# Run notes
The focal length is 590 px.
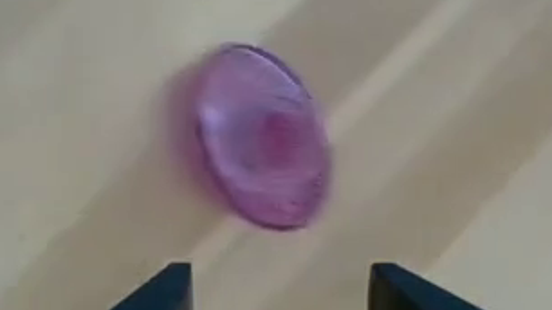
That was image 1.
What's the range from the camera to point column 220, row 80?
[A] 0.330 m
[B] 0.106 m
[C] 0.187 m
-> [C] 0.187 m
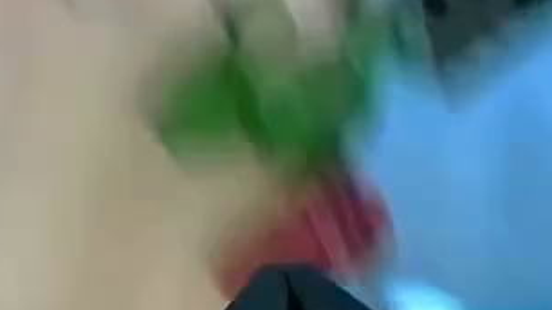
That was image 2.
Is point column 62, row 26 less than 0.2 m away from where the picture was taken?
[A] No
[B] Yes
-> [A] No
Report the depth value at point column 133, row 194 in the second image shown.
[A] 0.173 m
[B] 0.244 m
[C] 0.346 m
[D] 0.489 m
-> [C] 0.346 m
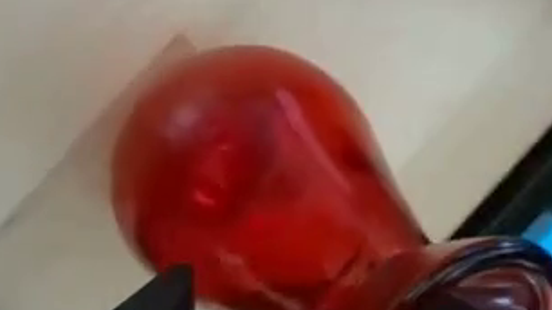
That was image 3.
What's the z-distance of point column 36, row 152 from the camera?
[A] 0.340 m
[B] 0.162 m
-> [B] 0.162 m
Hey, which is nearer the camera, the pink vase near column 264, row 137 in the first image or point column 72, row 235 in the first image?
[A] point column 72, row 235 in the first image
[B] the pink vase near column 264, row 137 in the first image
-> [B] the pink vase near column 264, row 137 in the first image
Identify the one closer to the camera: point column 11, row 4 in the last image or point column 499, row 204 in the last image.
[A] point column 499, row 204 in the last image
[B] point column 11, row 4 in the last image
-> [B] point column 11, row 4 in the last image
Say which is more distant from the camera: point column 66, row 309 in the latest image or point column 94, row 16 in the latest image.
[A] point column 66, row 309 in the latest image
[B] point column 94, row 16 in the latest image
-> [A] point column 66, row 309 in the latest image
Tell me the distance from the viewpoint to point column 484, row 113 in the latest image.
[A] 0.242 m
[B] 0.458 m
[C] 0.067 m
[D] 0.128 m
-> [A] 0.242 m
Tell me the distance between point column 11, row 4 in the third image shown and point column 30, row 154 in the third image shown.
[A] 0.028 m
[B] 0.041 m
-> [B] 0.041 m
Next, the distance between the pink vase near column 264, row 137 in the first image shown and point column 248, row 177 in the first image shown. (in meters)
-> 0.014 m
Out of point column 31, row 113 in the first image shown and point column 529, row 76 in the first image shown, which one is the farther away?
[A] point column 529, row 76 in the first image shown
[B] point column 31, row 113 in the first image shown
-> [A] point column 529, row 76 in the first image shown
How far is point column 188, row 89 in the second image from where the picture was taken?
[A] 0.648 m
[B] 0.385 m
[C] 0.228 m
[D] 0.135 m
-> [B] 0.385 m
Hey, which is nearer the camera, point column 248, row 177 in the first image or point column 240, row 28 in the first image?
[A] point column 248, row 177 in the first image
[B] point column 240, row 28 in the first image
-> [A] point column 248, row 177 in the first image
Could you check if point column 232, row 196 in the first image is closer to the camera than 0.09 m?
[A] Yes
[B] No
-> [B] No
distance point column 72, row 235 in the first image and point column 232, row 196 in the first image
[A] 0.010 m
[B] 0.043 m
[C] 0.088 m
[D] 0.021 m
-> [C] 0.088 m
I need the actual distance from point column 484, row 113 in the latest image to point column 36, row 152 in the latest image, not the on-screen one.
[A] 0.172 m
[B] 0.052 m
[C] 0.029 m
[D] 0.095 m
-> [A] 0.172 m
